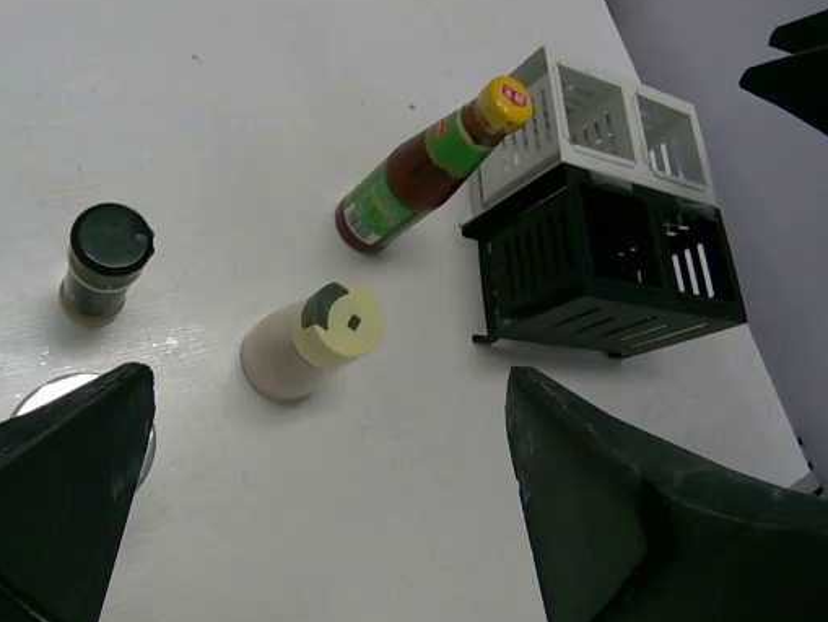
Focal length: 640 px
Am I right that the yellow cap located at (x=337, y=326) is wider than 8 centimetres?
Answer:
No
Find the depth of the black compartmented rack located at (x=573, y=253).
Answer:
46.8 centimetres
